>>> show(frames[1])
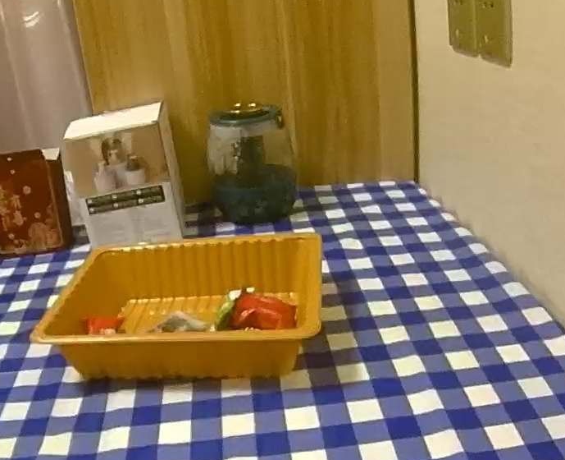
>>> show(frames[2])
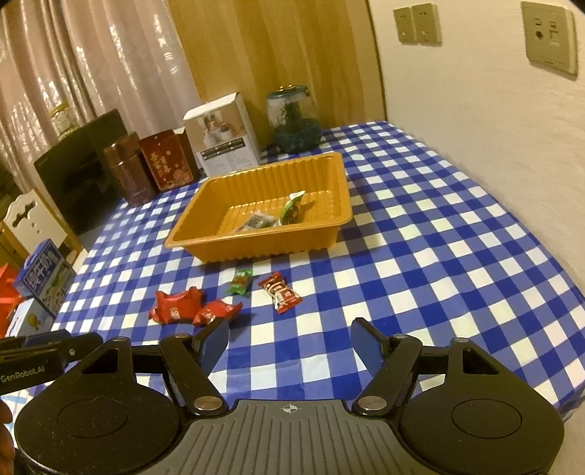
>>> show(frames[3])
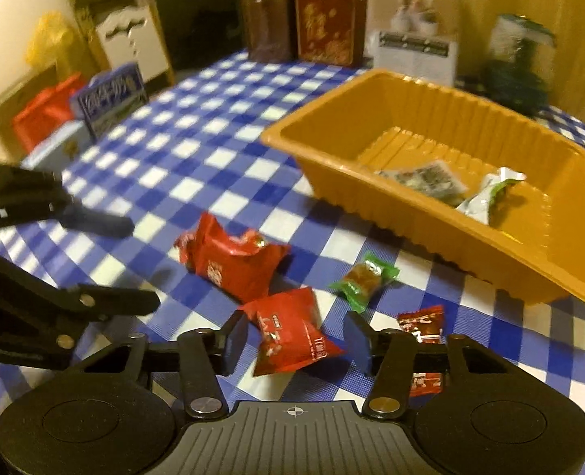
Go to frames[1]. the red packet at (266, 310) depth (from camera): 61.5 cm
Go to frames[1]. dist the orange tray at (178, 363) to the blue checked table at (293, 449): 14.5 cm
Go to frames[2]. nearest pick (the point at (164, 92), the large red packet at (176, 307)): the large red packet at (176, 307)
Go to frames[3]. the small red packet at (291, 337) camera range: 14.9 cm
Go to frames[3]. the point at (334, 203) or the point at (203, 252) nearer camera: the point at (203, 252)
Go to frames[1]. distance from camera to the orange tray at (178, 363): 54.9 cm
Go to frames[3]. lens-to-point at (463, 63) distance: 43.8 cm
